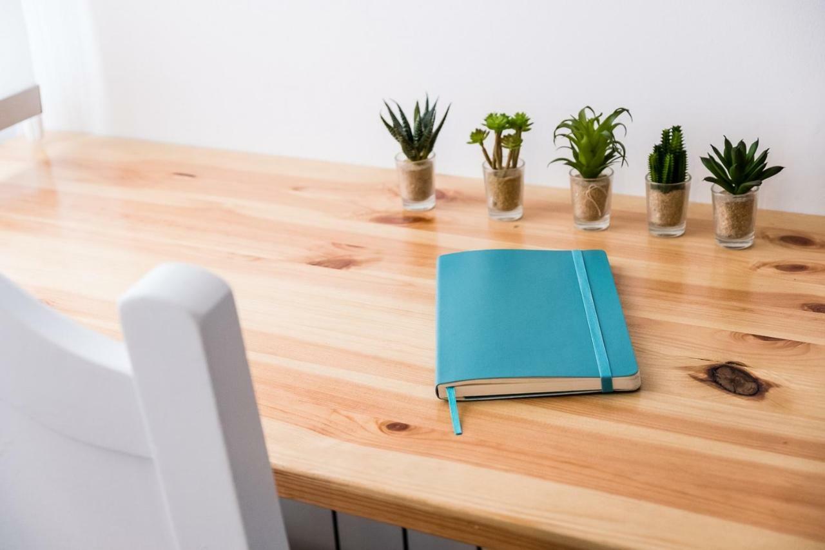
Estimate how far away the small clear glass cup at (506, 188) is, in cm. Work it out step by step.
Edges: (504, 168), (504, 221)
Actual size ≈ 7.6 cm
Size in the image = 221 − 168 = 53 px
Focal length ≈ 840 px
Distance = focal length × actual size ÷ size in the image = 840 × 7.6 ÷ 53 = 120.5 cm
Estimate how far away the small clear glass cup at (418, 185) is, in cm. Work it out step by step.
Edges: (403, 154), (406, 209)
Actual size ≈ 8.3 cm
Size in the image = √((406 − 403)² + (209 − 154)²) = 55 px
Distance = focal length × actual size ÷ size in the image = 840 × 8.3 ÷ 55 = 126.8 cm
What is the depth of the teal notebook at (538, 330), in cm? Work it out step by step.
Edges: (435, 349), (634, 349)
Actual size ≈ 21.5 cm
Size in the image = 634 − 435 = 199 px
Distance = focal length × actual size ÷ size in the image = 840 × 21.5 ÷ 199 = 90.8 cm
